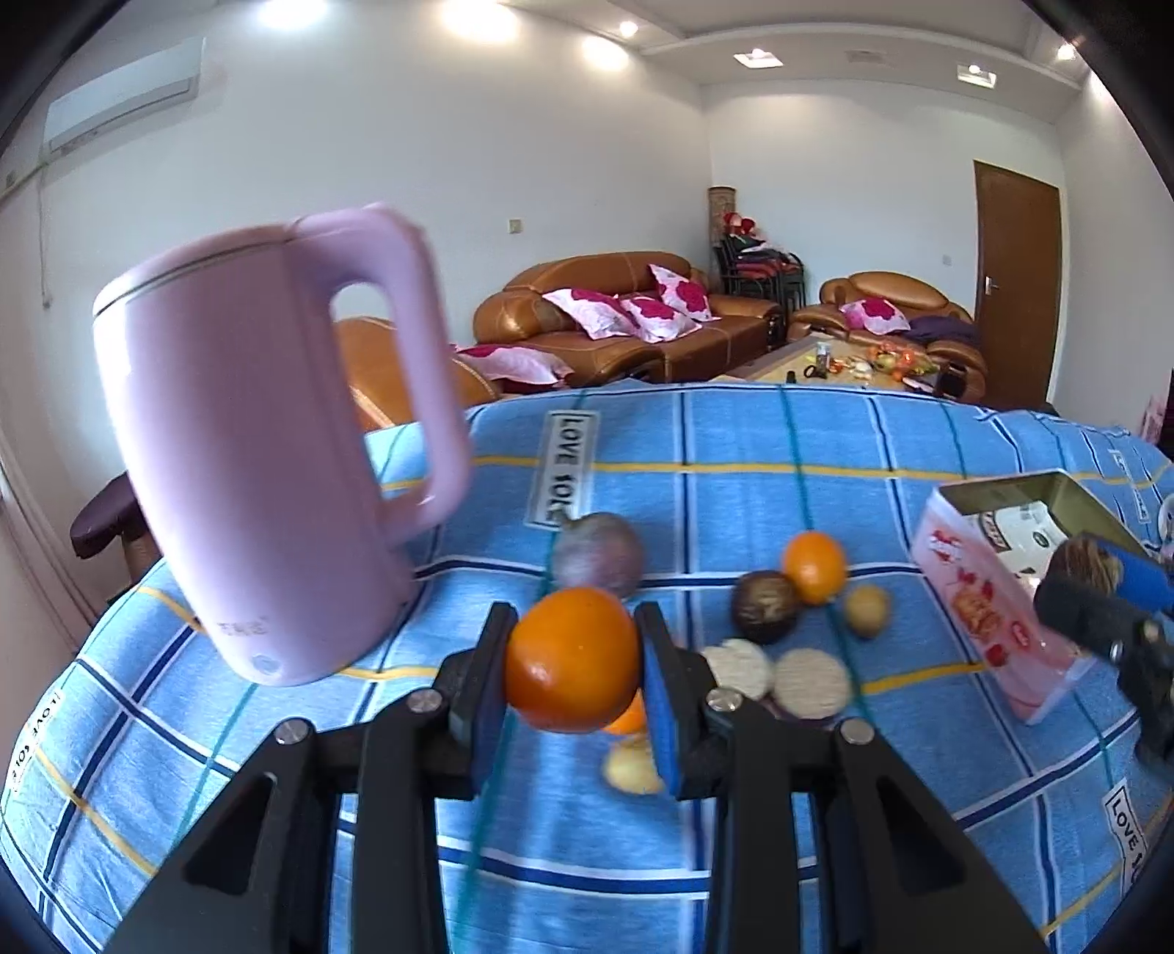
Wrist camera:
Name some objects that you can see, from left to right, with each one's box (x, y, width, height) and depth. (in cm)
1. pink electric kettle: [94, 206, 377, 479], 13.5 cm
2. brown leather sofa: [334, 316, 166, 116], 94.1 cm
3. pink floral pillow: [457, 344, 116, 45], 131.4 cm
4. brown leather sofa: [473, 252, 308, 135], 213.9 cm
5. pink floral pillow: [542, 288, 96, 52], 204.3 cm
6. beige round slice: [603, 734, 61, 61], 13.6 cm
7. pink floral pillow: [621, 294, 79, 49], 224.4 cm
8. pink floral pillow: [649, 264, 67, 58], 269.2 cm
9. beige round slice: [701, 638, 70, 61], 15.6 cm
10. coffee table: [713, 334, 202, 59], 159.0 cm
11. dark brown round fruit: [731, 570, 70, 75], 19.2 cm
12. beige round slice: [772, 649, 79, 71], 14.2 cm
13. brown leather sofa: [787, 271, 200, 132], 245.6 cm
14. pink floral pillow: [839, 297, 72, 38], 246.0 cm

